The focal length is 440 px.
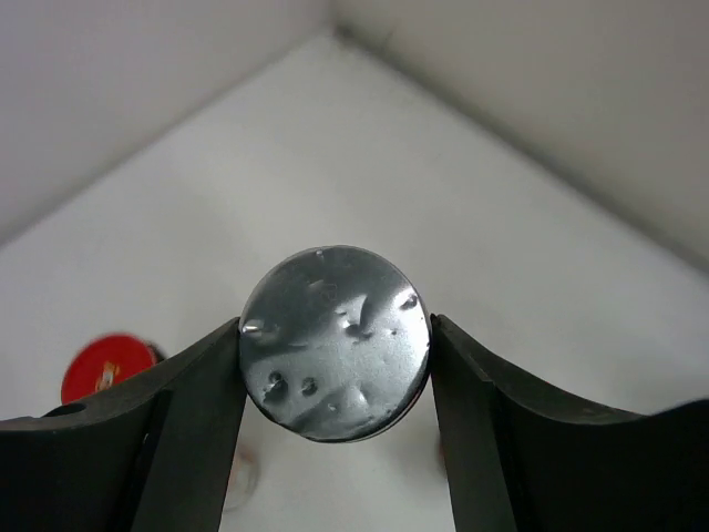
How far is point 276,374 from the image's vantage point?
124mm

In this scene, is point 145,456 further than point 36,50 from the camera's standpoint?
No

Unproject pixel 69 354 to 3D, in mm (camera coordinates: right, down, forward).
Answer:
(-300, 88, 451)

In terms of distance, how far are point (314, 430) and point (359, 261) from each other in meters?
0.050

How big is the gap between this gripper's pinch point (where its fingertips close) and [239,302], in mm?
329

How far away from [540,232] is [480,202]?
0.231 feet

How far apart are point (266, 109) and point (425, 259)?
0.310 meters

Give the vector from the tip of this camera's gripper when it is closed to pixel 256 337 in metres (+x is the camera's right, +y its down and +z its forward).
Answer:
(-0.024, 0.001, -0.021)

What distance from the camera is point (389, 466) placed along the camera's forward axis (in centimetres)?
37.0

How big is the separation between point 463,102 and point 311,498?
46.7cm

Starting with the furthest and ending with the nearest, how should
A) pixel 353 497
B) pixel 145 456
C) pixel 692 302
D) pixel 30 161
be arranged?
pixel 30 161 → pixel 692 302 → pixel 353 497 → pixel 145 456

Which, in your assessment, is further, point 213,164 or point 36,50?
point 213,164

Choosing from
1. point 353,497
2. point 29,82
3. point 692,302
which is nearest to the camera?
point 353,497

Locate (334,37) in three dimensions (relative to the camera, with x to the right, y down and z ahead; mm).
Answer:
(-34, -343, 643)

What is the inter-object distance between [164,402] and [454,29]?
510mm

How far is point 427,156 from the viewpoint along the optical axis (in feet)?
1.698

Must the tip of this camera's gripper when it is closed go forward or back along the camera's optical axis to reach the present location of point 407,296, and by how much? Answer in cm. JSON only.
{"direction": "back", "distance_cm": 2.0}

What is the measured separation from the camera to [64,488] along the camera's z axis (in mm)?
57

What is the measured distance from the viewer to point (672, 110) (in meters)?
0.358

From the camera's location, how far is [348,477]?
1.213 ft

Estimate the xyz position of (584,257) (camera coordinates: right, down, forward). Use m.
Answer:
(0.229, -0.012, 0.439)

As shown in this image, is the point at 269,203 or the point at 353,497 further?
the point at 269,203

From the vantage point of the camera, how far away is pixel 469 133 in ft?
1.735

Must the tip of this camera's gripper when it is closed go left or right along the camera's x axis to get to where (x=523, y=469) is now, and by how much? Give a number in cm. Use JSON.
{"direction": "right", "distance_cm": 3.0}

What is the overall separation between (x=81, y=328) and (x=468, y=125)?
1.634ft

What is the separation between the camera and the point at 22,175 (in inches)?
19.79

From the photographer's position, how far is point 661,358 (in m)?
0.386
